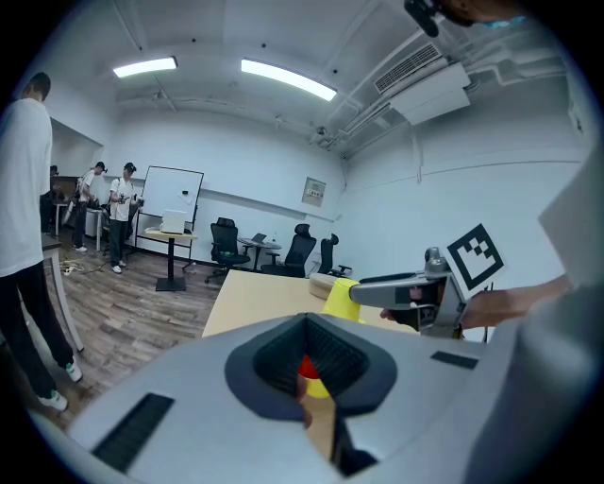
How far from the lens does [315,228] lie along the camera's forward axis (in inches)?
121.72

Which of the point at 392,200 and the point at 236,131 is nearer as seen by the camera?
the point at 392,200

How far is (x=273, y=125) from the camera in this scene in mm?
2424

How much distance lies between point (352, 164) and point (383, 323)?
3264 millimetres

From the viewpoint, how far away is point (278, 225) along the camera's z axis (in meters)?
2.88

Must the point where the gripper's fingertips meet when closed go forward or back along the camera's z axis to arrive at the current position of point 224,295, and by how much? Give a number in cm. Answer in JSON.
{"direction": "forward", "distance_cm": 37.9}

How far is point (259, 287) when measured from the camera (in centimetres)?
64.0

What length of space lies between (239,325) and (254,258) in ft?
8.25

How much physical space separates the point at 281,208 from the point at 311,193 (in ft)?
2.36

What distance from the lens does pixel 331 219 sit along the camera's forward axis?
3155 mm

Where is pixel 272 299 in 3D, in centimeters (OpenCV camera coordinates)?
(-12.6, 23.3, 56.5)

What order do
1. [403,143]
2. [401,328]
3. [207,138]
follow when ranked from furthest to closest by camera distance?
[207,138], [403,143], [401,328]

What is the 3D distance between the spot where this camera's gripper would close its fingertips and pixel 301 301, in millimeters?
539

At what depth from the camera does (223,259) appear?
6.574ft

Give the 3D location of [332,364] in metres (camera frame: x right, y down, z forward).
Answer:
(0.020, 0.081, 0.078)

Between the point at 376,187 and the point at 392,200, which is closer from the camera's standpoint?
the point at 392,200

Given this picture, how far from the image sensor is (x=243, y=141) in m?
2.33

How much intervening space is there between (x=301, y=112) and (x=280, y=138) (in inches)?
26.52

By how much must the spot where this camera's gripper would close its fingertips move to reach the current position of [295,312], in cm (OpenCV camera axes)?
(-3.3, 20.7, 39.5)

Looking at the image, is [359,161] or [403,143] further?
[359,161]

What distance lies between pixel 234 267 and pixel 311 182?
2.36 meters

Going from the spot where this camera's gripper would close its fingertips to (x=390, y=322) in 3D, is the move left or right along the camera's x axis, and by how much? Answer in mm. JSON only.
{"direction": "right", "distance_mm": 378}

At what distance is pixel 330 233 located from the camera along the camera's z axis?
3.21m

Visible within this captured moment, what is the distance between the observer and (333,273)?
2206mm

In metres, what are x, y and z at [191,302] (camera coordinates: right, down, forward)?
(-1.309, 0.691, 1.354)

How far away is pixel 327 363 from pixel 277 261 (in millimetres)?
2921

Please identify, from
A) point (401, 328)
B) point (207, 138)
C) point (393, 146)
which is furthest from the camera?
point (207, 138)
